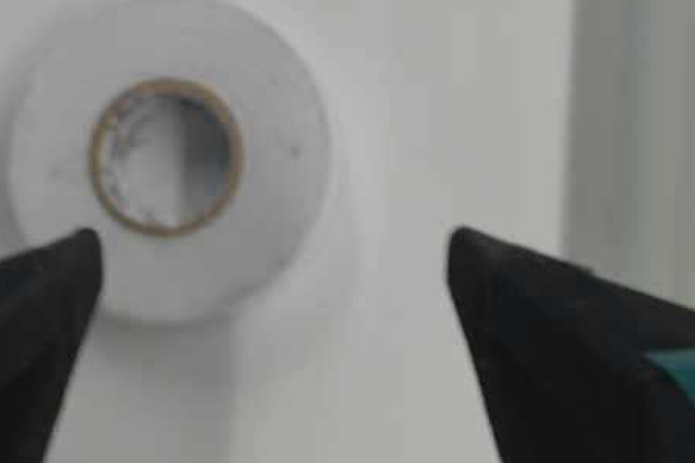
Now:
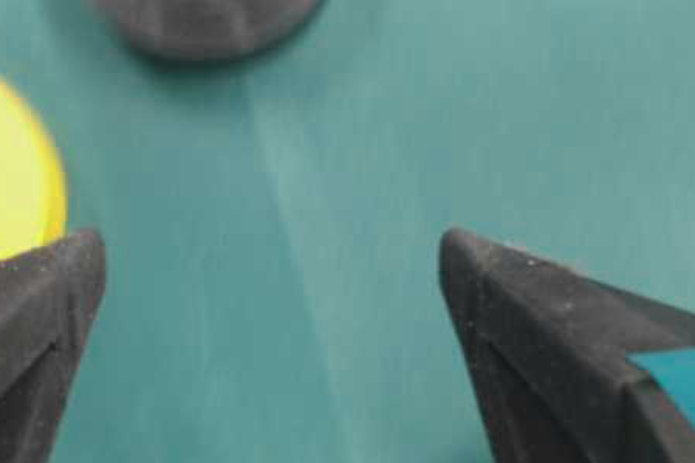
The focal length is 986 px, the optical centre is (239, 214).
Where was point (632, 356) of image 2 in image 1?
on the gripper
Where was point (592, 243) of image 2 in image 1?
out of view
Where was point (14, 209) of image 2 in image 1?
out of view
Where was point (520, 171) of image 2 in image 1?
out of view
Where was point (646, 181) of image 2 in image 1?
out of view
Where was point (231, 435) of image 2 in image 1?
out of view
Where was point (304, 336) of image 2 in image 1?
out of view
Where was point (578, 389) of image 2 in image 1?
on the gripper
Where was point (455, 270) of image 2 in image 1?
on the gripper
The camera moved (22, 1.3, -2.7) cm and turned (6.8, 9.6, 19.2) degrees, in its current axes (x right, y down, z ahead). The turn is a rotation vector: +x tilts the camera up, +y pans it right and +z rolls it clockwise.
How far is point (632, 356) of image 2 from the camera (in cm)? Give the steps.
Same point in image 1: it moves with the camera, so can't triangulate
Depth by eye ≈ 9.9 cm
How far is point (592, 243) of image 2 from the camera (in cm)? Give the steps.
Same point in image 1: out of view, so can't triangulate
Depth by eye ≈ 24.4 cm
